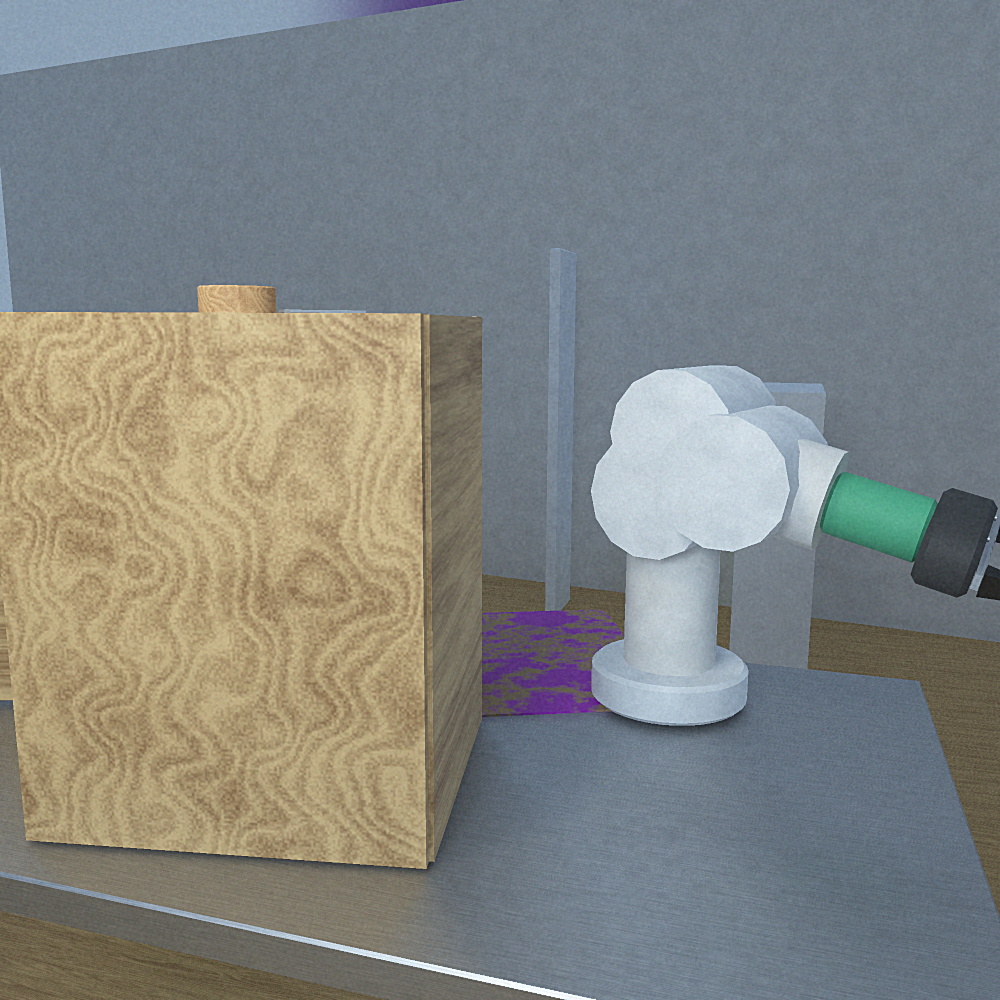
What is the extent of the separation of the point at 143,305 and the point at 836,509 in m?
4.97

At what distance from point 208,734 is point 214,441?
0.613 feet

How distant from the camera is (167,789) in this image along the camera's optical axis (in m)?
0.61

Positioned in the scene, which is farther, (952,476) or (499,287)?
(499,287)

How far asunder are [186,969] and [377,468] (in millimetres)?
1533

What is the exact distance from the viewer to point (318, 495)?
56.1 cm

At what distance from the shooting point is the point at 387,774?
0.59m

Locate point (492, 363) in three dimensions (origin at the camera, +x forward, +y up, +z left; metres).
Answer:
(4.230, 0.610, 0.034)

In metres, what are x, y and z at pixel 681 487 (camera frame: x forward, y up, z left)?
(0.756, 0.010, -0.145)

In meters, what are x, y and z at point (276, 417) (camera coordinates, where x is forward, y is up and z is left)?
(0.555, 0.048, 0.131)

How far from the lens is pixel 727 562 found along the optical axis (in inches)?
153.94

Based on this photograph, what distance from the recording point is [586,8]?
12.445ft

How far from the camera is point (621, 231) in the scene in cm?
387.8

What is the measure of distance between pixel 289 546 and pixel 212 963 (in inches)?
58.16

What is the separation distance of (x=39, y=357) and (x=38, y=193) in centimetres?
549.3

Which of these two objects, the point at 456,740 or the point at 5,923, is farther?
the point at 5,923

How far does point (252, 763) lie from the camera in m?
0.60

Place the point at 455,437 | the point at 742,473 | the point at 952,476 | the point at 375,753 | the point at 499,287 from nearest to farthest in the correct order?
the point at 375,753
the point at 455,437
the point at 742,473
the point at 952,476
the point at 499,287

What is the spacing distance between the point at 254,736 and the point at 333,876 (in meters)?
0.10

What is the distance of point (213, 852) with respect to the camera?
0.61 m

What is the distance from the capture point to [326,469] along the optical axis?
21.93 inches

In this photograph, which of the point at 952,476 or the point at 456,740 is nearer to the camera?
the point at 456,740

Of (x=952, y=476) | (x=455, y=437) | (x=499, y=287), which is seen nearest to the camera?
(x=455, y=437)
